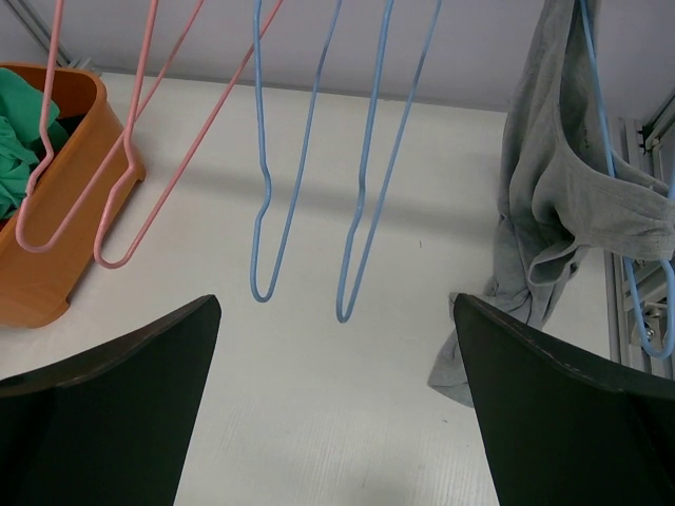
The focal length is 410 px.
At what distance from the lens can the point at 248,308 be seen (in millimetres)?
583

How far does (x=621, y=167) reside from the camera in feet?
0.911

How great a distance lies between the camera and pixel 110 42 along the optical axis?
2.758ft

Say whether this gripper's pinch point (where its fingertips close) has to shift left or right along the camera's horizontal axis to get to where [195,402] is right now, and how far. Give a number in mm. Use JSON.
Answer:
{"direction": "left", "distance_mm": 44}

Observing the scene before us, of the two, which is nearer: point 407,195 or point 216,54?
point 407,195

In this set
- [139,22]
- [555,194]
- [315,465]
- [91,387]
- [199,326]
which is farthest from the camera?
[139,22]

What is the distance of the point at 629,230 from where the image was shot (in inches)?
9.73

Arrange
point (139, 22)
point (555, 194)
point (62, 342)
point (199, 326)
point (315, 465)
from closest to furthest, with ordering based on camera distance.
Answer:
point (199, 326) → point (555, 194) → point (315, 465) → point (62, 342) → point (139, 22)

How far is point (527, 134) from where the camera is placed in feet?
1.520

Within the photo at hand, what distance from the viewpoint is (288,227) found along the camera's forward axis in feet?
2.068

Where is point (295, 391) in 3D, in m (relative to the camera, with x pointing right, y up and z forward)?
(-0.054, -0.169, 0.521)

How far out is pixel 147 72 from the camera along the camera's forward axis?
0.873 meters

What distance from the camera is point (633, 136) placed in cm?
61.9

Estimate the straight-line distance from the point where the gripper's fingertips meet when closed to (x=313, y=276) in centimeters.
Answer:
44.7

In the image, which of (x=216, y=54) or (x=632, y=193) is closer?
(x=632, y=193)

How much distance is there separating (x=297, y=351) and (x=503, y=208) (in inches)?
14.00

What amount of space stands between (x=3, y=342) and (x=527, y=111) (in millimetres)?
771

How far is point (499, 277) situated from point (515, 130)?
7.41 inches

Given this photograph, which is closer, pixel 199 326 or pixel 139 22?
pixel 199 326

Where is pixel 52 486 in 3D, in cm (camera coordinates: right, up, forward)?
(-4.8, -3.9, 6.9)

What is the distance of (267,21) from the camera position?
0.678 m

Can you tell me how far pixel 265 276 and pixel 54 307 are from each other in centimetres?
30.3

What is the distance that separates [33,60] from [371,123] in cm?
74.7

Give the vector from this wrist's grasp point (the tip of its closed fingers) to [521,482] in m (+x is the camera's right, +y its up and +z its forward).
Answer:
(0.045, -0.036, -0.052)

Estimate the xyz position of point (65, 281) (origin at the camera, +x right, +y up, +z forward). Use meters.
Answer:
(-0.394, -0.034, 0.589)

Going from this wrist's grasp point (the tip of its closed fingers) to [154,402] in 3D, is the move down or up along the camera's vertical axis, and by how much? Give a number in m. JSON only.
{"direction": "down", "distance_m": 0.018}

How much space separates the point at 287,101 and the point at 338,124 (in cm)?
11.9
